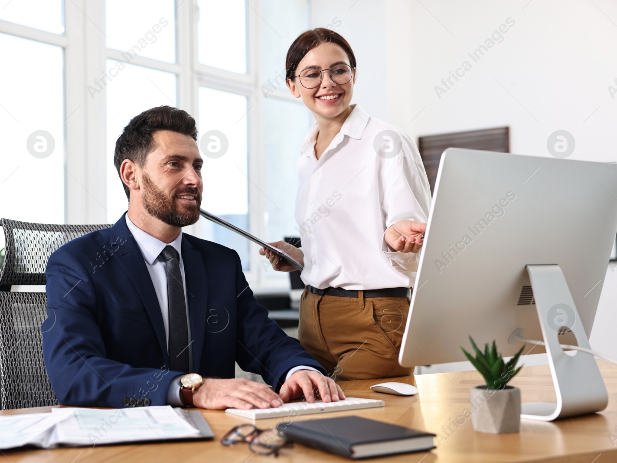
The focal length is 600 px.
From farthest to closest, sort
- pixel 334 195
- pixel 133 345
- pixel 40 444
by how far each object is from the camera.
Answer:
pixel 334 195
pixel 133 345
pixel 40 444

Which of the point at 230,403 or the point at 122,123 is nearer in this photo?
the point at 230,403

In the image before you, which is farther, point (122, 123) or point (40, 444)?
point (122, 123)

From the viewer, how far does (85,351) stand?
1.32m

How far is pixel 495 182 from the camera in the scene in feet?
3.53

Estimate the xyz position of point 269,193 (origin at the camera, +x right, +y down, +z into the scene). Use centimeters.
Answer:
(-34, -32, 515)

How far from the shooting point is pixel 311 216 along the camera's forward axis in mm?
1930

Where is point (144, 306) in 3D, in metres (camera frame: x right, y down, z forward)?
(-0.41, 0.19, 1.50)

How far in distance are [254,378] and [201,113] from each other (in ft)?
6.65

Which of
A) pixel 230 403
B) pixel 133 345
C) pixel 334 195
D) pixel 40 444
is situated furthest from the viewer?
pixel 334 195

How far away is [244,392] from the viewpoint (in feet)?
3.88

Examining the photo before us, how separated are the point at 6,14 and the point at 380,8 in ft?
9.86

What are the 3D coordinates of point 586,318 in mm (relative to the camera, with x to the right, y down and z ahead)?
(597, 186, 1300)

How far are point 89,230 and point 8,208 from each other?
6.18 ft

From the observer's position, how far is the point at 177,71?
4.43 metres

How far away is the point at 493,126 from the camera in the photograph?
16.2 ft

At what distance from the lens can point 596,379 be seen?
116 cm

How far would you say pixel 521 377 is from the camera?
62.5 inches

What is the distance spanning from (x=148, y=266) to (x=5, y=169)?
2.20 metres

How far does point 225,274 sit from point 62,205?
91.6 inches

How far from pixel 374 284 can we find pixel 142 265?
0.67 m

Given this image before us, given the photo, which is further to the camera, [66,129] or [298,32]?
[298,32]

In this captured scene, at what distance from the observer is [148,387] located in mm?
1227
